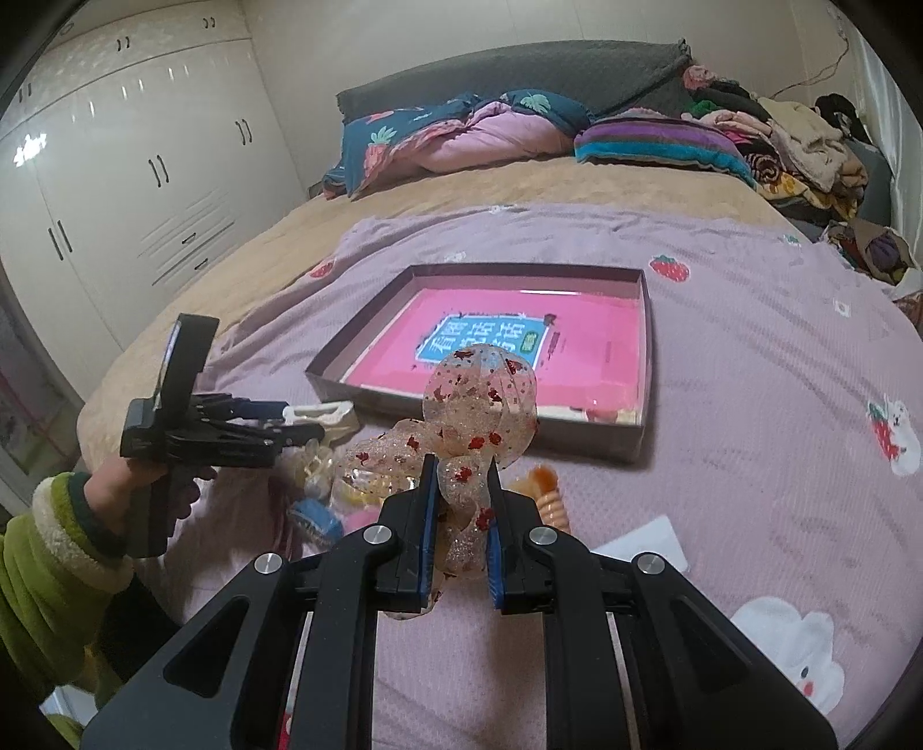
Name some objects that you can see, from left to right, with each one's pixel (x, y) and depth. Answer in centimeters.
blue floral pillow: [366, 141], 113.3 cm
pink box: [584, 332], 33.9 cm
striped purple pillow: [634, 137], 83.2 cm
white card: [658, 536], 17.1 cm

